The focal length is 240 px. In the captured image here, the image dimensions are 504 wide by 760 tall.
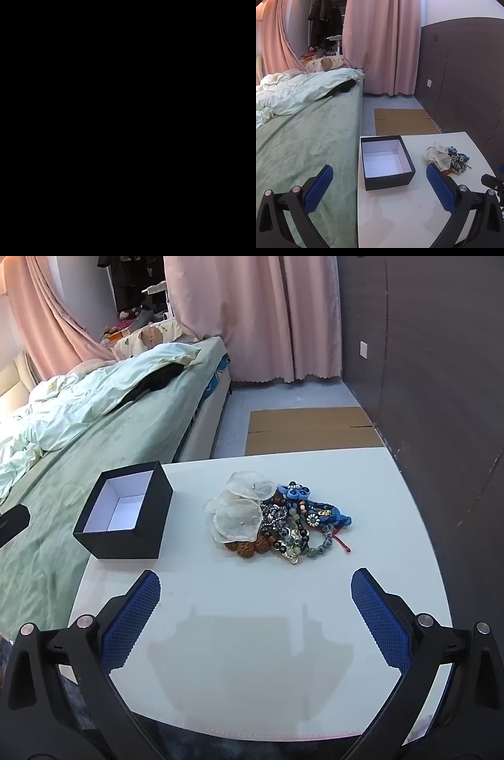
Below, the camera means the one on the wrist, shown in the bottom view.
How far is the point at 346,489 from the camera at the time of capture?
0.297 meters

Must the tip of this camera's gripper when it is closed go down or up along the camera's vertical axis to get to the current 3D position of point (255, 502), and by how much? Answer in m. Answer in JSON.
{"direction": "up", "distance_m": 0.041}

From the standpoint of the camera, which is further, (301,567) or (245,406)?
(245,406)

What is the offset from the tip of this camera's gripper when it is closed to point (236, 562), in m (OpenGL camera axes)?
(-0.019, -0.025, -0.128)

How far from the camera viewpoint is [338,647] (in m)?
0.182

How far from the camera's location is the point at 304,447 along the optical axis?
1.088 meters

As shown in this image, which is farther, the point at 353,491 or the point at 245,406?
the point at 245,406

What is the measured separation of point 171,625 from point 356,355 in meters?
1.566

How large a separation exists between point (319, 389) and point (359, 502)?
1.511 meters

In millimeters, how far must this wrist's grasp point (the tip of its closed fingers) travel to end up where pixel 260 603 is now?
112

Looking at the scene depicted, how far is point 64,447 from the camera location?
0.556 metres

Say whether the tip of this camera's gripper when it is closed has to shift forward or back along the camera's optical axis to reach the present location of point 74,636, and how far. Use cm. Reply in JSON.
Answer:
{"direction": "back", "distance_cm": 7.7}

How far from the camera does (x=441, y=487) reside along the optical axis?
594 mm

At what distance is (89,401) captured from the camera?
67.2 cm

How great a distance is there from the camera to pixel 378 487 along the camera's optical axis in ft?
0.947

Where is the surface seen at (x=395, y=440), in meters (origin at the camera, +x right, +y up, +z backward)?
(0.648, 0.300, -0.906)

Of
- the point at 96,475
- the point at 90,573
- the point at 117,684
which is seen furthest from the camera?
the point at 96,475

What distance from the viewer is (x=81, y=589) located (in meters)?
0.252

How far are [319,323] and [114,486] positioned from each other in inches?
61.62

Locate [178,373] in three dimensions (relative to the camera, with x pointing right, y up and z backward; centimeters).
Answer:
(-27.7, 50.2, -76.2)

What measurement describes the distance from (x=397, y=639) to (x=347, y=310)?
1728 mm

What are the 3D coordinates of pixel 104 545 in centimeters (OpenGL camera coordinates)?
(-18.2, -4.6, -25.3)

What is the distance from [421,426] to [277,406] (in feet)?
2.985

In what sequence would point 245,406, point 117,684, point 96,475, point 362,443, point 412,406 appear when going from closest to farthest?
point 117,684, point 96,475, point 412,406, point 362,443, point 245,406

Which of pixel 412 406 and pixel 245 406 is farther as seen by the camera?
pixel 245 406

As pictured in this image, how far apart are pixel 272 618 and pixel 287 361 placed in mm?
1627

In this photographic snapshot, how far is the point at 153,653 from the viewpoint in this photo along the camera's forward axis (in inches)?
7.82
